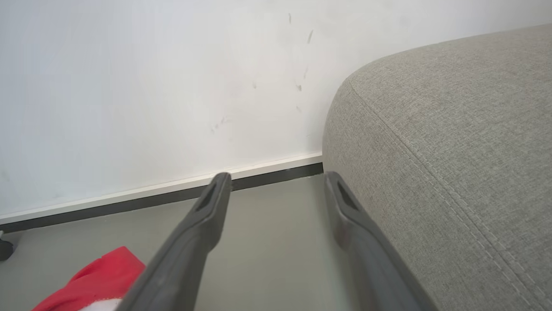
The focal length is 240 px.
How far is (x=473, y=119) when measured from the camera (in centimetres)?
17.4

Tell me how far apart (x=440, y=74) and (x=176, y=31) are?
0.405 metres

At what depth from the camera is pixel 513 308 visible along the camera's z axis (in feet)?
0.334

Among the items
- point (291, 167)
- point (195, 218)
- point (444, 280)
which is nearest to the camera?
point (195, 218)

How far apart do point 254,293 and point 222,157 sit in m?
0.312

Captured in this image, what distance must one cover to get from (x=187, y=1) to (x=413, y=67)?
0.358 meters

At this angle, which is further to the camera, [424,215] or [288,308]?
[288,308]

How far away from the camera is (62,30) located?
39.6 centimetres

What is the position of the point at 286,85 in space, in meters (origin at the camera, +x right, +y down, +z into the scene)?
(0.022, -0.141, 0.479)

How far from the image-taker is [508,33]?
0.934 ft

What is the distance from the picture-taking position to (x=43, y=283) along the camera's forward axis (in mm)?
513

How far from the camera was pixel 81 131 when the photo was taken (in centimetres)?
50.3

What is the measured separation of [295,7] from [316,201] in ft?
1.320

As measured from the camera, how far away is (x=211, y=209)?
87 mm

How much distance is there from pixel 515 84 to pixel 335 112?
0.192 m

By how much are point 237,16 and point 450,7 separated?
1.259 feet

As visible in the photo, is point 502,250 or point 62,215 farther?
point 62,215

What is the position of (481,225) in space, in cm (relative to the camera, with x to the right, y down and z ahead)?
(12.6, 4.2, 12.9)

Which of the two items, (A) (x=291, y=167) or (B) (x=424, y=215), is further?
(A) (x=291, y=167)

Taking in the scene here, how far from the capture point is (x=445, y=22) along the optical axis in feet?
1.394

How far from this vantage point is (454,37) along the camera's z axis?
439 mm

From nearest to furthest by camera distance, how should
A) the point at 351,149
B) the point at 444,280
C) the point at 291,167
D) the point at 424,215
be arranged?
the point at 444,280
the point at 424,215
the point at 351,149
the point at 291,167

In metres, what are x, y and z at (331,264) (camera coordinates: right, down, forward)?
(0.109, 0.215, 0.436)
